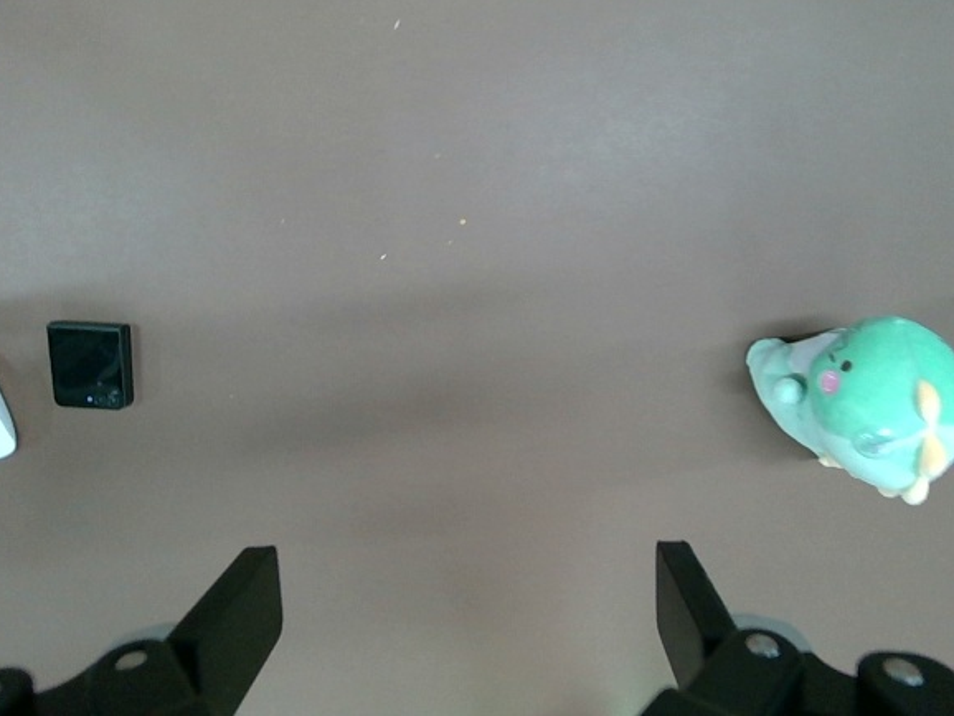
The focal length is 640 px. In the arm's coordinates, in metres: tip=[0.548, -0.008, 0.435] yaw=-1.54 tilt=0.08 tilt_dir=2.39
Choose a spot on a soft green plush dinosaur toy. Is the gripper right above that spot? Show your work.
Soft green plush dinosaur toy: pixel (875, 395)
Where the gripper would land: (521, 305)
Offset right in the picture ≈ 0.244 m
Offset up in the picture ≈ -0.040 m
Picture right, in the arm's axes = (cos(yaw), sin(yaw)) = (cos(-1.54), sin(-1.54)) = (0.031, -1.000)
Picture up, in the arm's axes = (-sin(yaw), cos(yaw)) = (1.000, 0.031)
Move = offset right · picture right + offset up · picture up = 0.244 · (0.031, -1.000) + (-0.040) · (1.000, 0.031) = (-0.032, -0.245) m
New position = tip + move = (0.548, -0.008) + (-0.032, -0.245) = (0.516, -0.253) m
Length of the move = √((-0.032)² + (-0.245)²) = 0.247 m
Lined up (within 0.02 m)? 0.247 ≥ 0.02, so no
